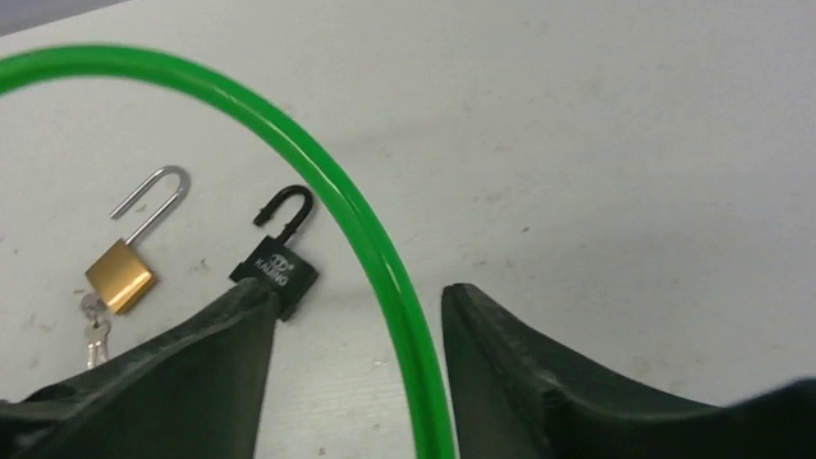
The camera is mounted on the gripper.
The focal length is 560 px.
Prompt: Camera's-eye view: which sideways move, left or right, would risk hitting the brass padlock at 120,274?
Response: Left

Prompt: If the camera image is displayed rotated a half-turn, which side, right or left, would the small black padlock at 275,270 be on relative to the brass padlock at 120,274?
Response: Left

